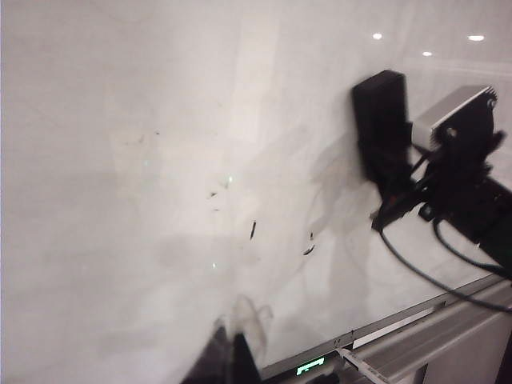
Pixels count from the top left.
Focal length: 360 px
how far do I still have to push forward to be even with the whiteboard at (161,121)
[cm] Spell it out.
Nineteen centimetres.
Gripper pointing at the whiteboard at (161,121) with under 4 centimetres of offset from its axis?
No.
